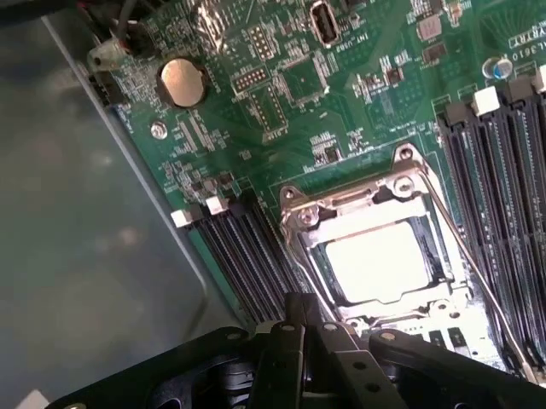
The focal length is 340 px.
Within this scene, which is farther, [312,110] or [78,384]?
[312,110]

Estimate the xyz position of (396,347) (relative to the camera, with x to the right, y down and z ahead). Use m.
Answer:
(0.036, 0.040, 0.096)

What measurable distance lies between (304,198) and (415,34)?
3.20 inches

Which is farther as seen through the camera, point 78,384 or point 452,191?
point 452,191

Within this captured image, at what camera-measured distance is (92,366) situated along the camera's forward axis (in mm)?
115

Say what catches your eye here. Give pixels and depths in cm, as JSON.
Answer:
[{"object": "cpu cover", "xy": [363, 206], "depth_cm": 15.3}, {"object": "thin locking lever", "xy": [459, 239], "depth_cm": 15.4}, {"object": "round coin battery", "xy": [184, 83], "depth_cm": 14.5}, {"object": "green circuit board", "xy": [281, 129], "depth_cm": 15.1}]

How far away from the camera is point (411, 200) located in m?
0.147

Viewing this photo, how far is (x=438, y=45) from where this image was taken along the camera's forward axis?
126 millimetres

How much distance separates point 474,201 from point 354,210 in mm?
52

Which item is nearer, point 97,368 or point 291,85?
point 97,368

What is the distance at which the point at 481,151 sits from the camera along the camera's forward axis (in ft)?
0.448

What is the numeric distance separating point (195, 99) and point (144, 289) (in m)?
0.087

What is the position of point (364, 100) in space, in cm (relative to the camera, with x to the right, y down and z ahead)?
(3.8, -4.5, 14.0)

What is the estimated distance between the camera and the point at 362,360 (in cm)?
8.6

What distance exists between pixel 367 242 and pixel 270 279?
5.7 cm

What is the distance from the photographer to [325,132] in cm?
14.8

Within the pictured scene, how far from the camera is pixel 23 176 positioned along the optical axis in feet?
0.372

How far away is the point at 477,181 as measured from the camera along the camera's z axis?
0.142m
